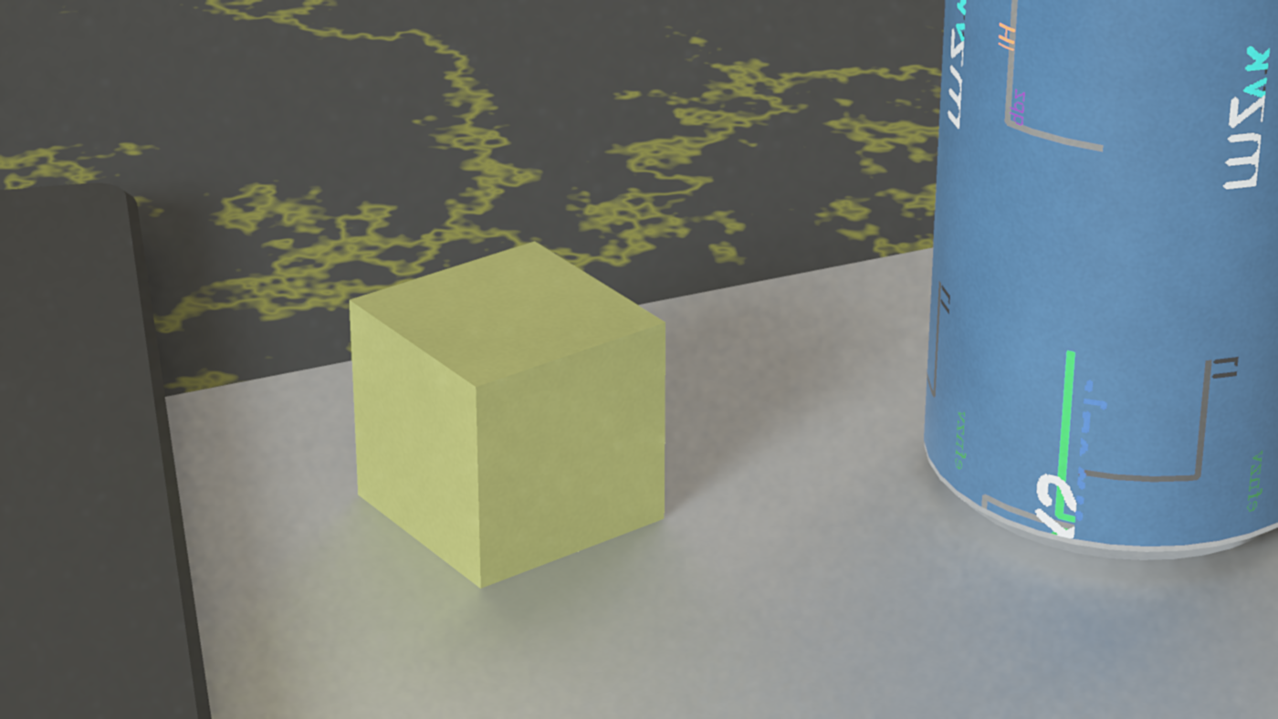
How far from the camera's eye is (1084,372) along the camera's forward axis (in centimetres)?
49.9

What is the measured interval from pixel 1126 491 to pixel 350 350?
14.8cm

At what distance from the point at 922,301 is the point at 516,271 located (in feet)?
0.327

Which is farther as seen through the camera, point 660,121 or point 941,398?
point 660,121

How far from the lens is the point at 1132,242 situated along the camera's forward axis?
0.487m

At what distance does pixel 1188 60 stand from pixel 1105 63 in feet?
0.039

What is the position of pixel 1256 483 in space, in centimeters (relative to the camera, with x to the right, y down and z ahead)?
(9.6, 1.9, 51.0)

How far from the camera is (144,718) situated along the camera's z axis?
1.497 ft

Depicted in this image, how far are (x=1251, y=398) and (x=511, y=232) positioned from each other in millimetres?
171

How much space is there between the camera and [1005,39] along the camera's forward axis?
0.484 meters

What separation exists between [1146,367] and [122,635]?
158mm

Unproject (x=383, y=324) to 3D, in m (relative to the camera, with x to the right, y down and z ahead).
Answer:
(-0.040, -0.005, 0.510)

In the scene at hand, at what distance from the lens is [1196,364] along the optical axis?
496 millimetres

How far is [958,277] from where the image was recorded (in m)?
0.511

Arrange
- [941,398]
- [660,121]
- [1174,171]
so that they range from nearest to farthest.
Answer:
1. [1174,171]
2. [941,398]
3. [660,121]

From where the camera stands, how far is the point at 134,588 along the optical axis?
0.487 m

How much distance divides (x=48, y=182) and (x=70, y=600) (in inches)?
6.94

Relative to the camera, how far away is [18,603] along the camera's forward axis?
48.3cm

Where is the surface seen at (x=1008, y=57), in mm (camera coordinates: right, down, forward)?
(55, -45, 485)

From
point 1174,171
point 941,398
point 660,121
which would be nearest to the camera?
point 1174,171

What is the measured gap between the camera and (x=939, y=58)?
69.7cm

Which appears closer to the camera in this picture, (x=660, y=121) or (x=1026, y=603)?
(x=1026, y=603)
